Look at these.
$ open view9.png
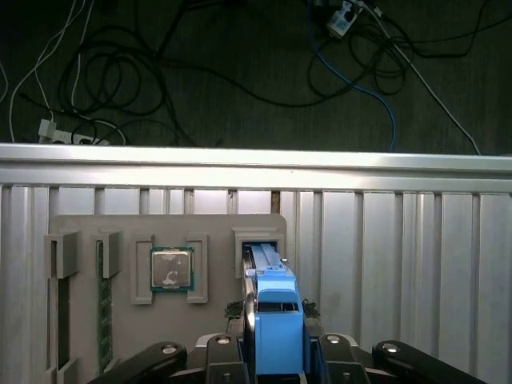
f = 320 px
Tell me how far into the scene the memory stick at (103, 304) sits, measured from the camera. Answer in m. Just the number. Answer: 0.256
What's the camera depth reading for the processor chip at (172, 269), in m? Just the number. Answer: 0.266
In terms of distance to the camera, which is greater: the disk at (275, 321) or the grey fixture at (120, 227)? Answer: grey fixture
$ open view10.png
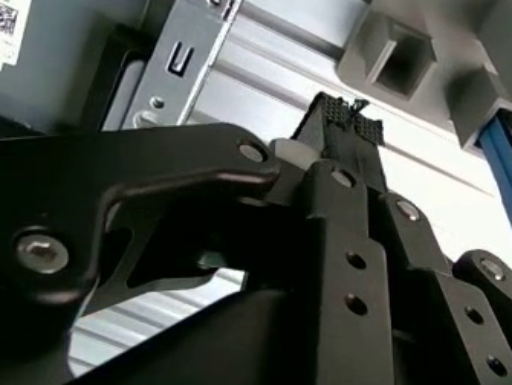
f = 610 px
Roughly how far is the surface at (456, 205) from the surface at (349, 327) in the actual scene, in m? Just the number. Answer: 0.355
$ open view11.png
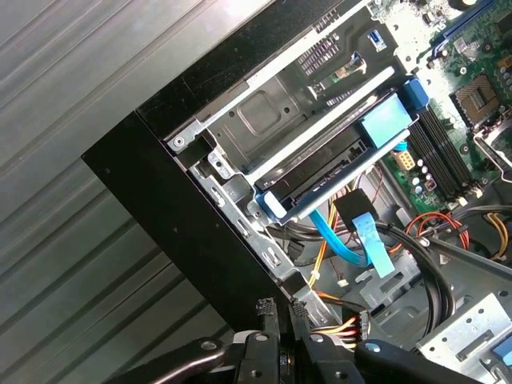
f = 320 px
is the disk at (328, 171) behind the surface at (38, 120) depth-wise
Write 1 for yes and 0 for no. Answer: 0
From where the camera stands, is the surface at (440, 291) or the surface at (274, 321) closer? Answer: surface at (274, 321)
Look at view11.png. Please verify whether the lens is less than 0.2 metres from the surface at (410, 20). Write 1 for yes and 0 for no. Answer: 0
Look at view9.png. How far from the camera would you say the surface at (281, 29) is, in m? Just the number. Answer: 1.103
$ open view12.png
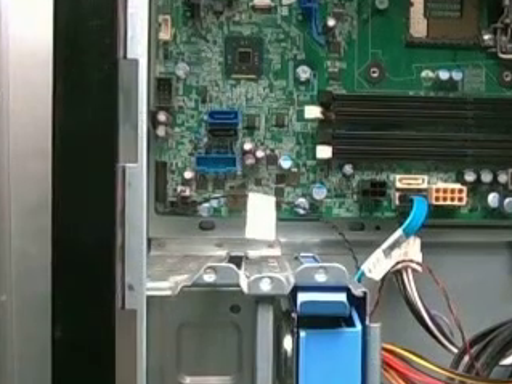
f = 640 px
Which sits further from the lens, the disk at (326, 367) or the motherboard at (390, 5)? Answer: motherboard
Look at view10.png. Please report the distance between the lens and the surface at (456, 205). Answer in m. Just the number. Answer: 0.410
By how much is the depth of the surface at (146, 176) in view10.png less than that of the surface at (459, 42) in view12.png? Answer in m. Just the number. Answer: 0.252
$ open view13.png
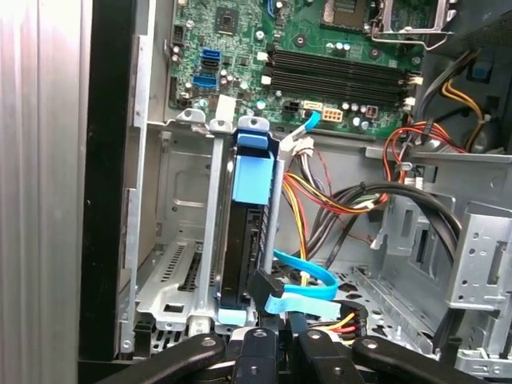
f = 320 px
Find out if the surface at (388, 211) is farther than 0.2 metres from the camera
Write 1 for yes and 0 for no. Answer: 1
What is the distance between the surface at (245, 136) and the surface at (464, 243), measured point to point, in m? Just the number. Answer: 0.147
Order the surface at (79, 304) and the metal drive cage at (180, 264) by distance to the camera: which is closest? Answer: metal drive cage at (180, 264)
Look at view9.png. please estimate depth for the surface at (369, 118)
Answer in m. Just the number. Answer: 1.129
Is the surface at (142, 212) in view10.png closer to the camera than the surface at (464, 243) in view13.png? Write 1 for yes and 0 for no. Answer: 1
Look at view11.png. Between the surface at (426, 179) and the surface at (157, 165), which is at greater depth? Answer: surface at (426, 179)
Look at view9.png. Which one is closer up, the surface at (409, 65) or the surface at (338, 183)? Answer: surface at (338, 183)
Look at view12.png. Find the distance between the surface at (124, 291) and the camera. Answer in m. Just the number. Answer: 0.195
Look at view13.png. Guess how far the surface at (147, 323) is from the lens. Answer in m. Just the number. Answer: 0.179
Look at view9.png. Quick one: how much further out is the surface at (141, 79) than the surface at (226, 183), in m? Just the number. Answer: 0.787
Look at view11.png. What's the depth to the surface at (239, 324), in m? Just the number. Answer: 0.174
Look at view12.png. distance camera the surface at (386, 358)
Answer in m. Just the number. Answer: 0.304
